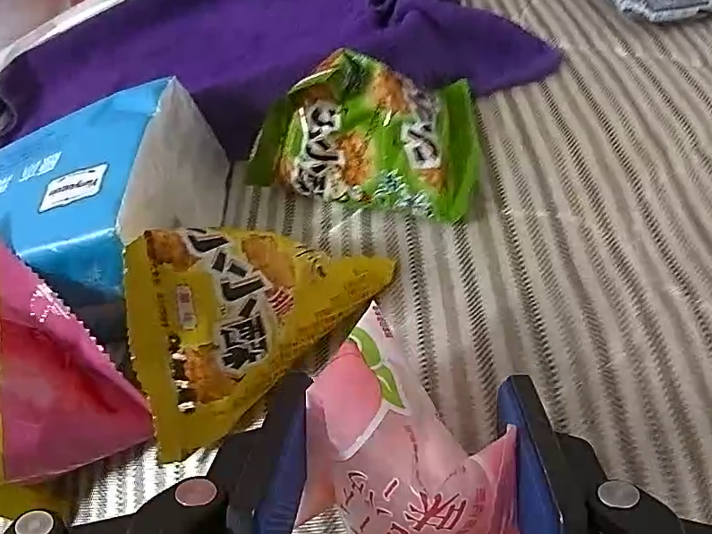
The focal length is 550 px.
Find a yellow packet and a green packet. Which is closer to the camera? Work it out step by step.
Yellow packet: pixel (224, 309), depth ≈ 13.1 cm
Green packet: pixel (353, 134), depth ≈ 18.1 cm
Depths: 13.1 < 18.1
Answer: yellow packet
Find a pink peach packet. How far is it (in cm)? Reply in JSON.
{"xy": [428, 510], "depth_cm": 9.2}
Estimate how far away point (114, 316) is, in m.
0.171
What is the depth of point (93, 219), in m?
0.146
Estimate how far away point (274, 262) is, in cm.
14.6
